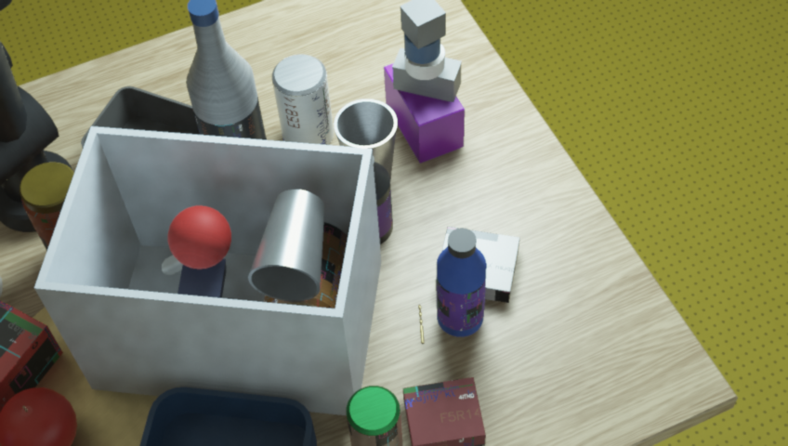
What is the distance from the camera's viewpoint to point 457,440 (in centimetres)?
121.1

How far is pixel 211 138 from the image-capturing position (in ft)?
3.937

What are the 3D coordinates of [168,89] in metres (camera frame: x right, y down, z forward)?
(-0.300, -0.178, 1.533)

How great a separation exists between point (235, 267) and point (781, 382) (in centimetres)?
134.1

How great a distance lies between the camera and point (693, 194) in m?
2.533

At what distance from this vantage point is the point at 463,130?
1.431m

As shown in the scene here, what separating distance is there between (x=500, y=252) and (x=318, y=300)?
0.824ft

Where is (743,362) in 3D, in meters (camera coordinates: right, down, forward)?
(0.700, 0.280, 2.299)

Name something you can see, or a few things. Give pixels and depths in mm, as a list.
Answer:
- bottle (220,81): 1256 mm
- block (423,21): 1298 mm

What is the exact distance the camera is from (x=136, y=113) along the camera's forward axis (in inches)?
59.06

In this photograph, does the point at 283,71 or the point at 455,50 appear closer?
the point at 283,71

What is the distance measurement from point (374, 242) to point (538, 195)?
9.62 inches

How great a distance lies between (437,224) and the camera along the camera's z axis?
1.395m

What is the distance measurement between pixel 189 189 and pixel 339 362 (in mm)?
276

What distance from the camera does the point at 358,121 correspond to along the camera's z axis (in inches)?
54.70

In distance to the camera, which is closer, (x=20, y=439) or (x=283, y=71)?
(x=20, y=439)

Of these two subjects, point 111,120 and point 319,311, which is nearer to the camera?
point 319,311

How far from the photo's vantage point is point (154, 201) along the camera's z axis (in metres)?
1.305
